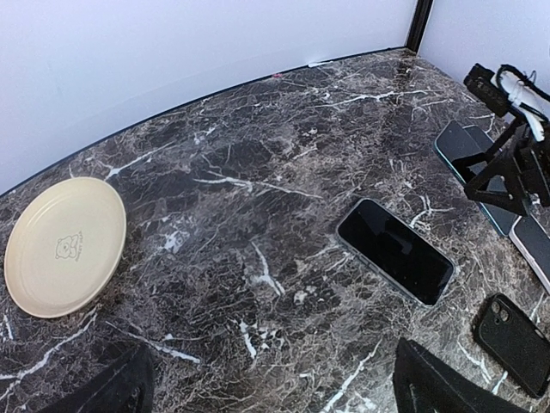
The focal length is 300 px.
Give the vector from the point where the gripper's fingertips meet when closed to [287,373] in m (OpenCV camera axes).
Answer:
(0.016, 0.106, 0.162)

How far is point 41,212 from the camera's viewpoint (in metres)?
0.340

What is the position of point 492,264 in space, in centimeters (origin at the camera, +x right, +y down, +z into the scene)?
(30.1, 7.6, 31.1)

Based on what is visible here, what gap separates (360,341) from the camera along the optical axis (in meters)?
0.271

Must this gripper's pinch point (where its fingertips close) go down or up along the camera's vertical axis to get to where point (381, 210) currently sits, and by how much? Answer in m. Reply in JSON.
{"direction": "up", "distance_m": 0.051}

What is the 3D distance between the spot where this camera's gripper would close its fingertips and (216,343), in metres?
0.203

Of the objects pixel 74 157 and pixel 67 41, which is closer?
pixel 67 41

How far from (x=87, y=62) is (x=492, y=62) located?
84.9 centimetres

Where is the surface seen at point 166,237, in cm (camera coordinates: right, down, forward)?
(-12.2, 3.6, 33.8)

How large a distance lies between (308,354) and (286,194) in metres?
0.195

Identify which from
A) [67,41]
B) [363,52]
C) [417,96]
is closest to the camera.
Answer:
[67,41]

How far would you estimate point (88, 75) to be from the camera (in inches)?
14.50

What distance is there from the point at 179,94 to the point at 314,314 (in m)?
0.427

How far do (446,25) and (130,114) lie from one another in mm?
791

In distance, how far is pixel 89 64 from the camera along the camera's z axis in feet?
1.172

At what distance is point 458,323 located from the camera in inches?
10.72

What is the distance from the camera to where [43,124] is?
1.224ft

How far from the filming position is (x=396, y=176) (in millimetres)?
392

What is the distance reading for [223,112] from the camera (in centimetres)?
47.0

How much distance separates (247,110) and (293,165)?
14.3 cm

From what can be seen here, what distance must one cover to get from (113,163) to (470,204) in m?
0.541

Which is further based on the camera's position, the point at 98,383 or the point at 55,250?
the point at 55,250

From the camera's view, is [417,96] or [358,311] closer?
[358,311]

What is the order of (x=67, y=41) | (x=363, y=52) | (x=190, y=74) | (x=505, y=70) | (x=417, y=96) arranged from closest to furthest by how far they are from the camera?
(x=505, y=70) < (x=67, y=41) < (x=190, y=74) < (x=417, y=96) < (x=363, y=52)

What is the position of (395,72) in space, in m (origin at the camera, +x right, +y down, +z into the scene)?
(0.282, -0.298, 0.565)

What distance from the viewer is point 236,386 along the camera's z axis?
0.809ft

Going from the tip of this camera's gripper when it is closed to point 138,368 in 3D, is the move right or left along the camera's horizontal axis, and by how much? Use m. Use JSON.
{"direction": "left", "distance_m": 0.045}
